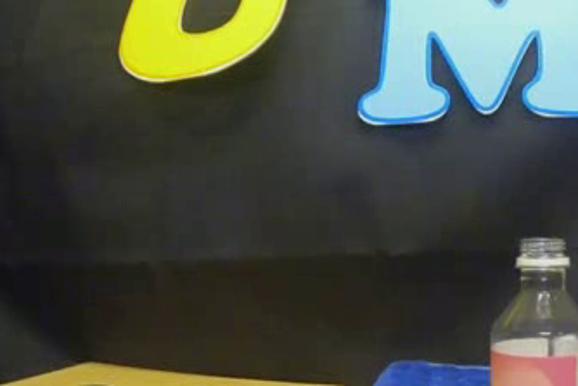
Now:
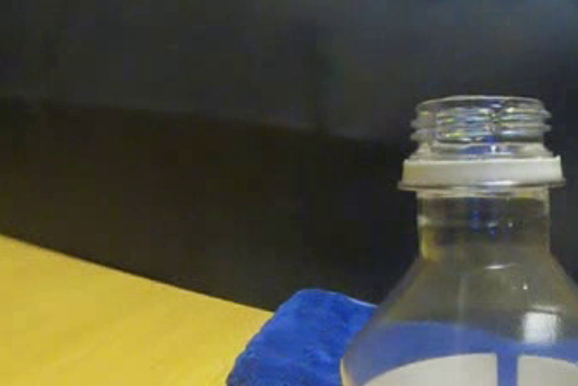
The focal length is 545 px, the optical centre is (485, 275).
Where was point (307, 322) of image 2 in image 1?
[401, 379]
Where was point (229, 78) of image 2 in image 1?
[307, 222]
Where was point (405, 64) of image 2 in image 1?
[428, 194]
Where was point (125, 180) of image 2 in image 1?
[246, 304]
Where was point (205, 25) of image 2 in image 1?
[277, 186]
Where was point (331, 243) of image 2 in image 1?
[407, 323]
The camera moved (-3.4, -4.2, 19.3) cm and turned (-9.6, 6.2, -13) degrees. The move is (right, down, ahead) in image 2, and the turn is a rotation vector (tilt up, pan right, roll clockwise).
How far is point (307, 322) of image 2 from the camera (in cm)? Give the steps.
In image 1: (401, 379)
Lens distortion: too large to triangulate
Depth ≈ 38.7 cm
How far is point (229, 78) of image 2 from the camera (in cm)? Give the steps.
In image 1: (307, 222)
Lens distortion: too large to triangulate
Depth ≈ 40.7 cm
